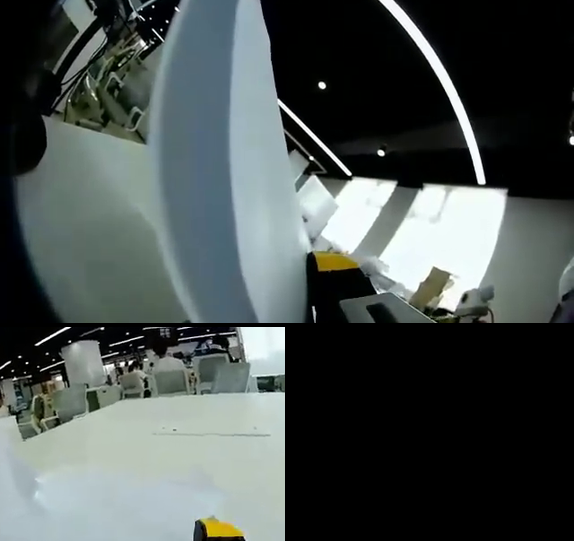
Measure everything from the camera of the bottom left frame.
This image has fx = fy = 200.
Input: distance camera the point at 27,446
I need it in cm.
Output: 57.2 centimetres
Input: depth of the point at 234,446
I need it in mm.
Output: 356 millimetres
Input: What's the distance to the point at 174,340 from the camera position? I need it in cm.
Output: 292.6 centimetres
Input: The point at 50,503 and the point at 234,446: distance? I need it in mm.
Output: 343 millimetres
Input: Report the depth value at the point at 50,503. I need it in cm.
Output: 25.2 centimetres
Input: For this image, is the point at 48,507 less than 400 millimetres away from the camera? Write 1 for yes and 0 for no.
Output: 1
